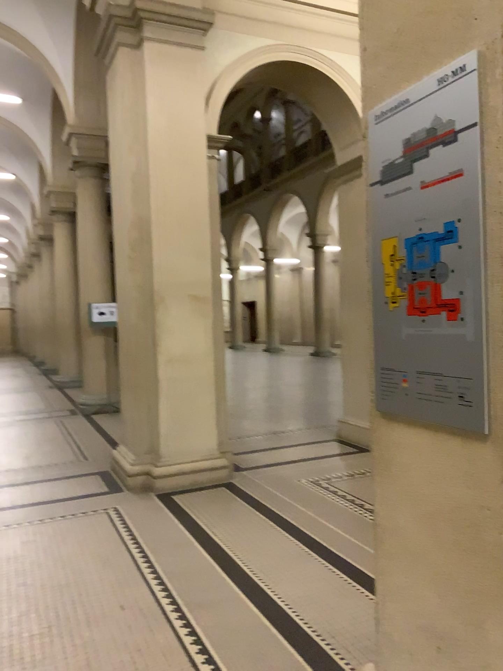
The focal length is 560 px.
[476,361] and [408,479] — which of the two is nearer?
[476,361]

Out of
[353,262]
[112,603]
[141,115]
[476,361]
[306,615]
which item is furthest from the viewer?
[141,115]

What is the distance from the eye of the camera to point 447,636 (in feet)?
4.80

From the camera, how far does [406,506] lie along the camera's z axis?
1605 millimetres

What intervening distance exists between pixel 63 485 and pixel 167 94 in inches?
139

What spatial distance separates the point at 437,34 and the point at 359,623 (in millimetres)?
2437

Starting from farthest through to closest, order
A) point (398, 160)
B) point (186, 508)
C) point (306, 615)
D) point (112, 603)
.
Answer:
1. point (186, 508)
2. point (112, 603)
3. point (306, 615)
4. point (398, 160)

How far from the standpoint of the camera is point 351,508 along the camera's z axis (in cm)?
423

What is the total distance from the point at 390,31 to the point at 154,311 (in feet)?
11.7

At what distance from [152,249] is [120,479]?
2028 mm

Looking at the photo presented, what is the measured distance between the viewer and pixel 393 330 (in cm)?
161

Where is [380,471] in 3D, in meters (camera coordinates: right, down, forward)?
(0.38, 0.43, 1.66)

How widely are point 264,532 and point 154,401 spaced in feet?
5.24

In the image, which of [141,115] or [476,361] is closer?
[476,361]

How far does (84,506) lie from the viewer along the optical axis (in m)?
4.47

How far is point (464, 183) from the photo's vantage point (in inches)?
53.7

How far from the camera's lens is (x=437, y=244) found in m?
1.45

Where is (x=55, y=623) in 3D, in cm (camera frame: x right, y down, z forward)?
(-95, 144, 272)

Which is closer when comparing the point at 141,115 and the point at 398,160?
the point at 398,160

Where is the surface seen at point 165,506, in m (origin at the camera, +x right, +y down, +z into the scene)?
(-0.67, 1.40, 4.41)

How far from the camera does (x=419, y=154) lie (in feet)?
4.85

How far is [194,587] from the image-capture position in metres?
3.05

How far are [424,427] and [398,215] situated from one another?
23.4 inches
